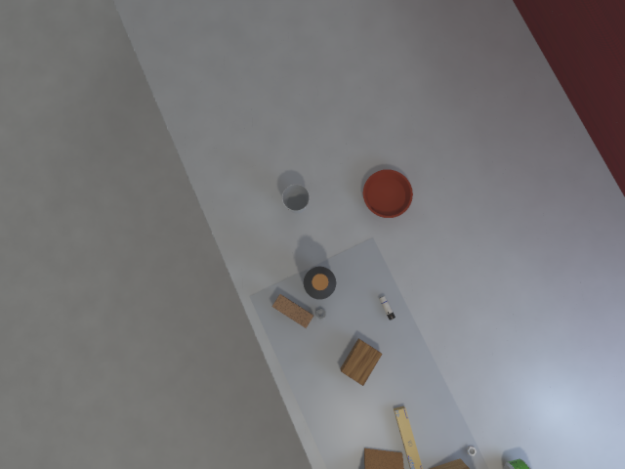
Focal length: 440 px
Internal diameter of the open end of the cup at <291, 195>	5 cm
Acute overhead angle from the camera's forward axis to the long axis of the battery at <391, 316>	26°
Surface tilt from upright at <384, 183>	89°
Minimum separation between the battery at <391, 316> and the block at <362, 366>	7 cm
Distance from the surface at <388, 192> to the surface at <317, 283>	29 cm
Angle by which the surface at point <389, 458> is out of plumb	40°
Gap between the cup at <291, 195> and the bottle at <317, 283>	12 cm
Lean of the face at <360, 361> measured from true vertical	90°
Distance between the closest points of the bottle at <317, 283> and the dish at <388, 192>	16 cm
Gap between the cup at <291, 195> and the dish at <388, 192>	12 cm
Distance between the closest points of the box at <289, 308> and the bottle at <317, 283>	3 cm
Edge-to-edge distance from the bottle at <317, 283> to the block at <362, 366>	11 cm
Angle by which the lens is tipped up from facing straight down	8°
